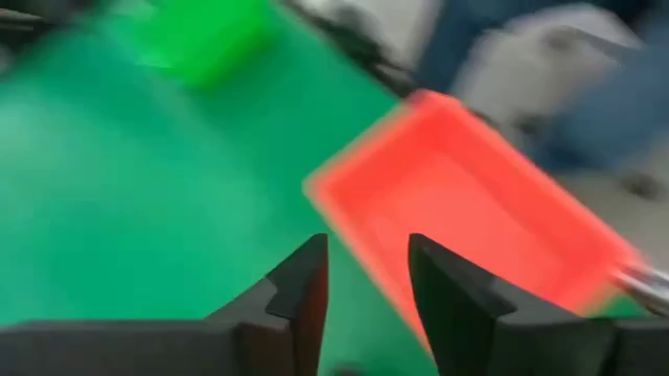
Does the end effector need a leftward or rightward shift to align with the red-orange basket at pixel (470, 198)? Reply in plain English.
Relative to the gripper, the red-orange basket at pixel (470, 198) is on the right.

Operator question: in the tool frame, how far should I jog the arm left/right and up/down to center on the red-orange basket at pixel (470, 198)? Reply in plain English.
Aligning the claw with the red-orange basket at pixel (470, 198) in the tool frame takes 3.7 in to the right and 1.6 in down.

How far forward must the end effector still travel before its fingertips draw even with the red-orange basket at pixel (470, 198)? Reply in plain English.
Projected onto the approach axis, the distance from the fingertips to the red-orange basket at pixel (470, 198) comes to 5.9 in.

